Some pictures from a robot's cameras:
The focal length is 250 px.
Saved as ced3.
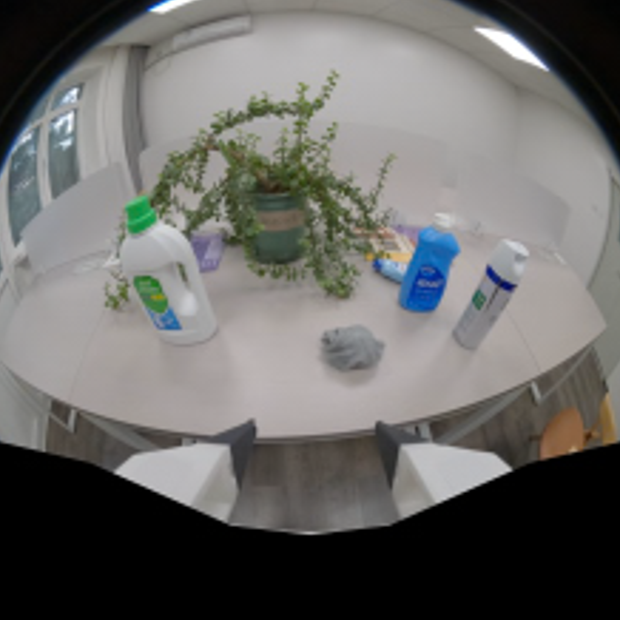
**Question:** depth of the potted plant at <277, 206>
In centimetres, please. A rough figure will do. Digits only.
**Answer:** 44

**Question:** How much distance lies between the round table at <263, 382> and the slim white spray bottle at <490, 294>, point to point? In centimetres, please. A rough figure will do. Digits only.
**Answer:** 38

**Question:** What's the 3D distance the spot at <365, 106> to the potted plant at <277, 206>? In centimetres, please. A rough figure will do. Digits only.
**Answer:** 181

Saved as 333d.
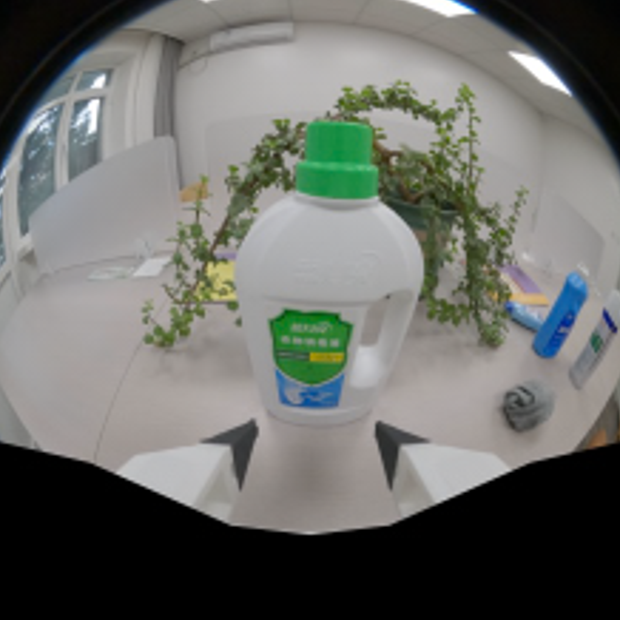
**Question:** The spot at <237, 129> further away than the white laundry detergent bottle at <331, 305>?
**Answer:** Yes.

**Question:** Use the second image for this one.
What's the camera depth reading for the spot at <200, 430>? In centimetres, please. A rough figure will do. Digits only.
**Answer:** 23

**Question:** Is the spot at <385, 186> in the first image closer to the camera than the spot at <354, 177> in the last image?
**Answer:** No.

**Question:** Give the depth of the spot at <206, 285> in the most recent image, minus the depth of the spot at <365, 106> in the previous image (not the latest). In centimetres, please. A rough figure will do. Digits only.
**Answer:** -114

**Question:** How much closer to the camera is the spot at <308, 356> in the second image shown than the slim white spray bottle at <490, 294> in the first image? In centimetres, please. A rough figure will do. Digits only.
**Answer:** 14

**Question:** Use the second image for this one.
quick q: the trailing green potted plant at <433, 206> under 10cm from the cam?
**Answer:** No.

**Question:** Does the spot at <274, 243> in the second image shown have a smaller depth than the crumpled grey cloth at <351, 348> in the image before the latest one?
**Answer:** Yes.

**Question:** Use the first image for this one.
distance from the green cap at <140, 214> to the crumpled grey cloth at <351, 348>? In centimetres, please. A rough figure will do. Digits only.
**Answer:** 33

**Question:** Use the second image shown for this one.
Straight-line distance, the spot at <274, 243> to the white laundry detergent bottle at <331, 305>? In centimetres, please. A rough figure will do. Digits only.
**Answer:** 5

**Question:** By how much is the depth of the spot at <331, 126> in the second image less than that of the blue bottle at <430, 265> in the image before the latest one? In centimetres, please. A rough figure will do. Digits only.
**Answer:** 29

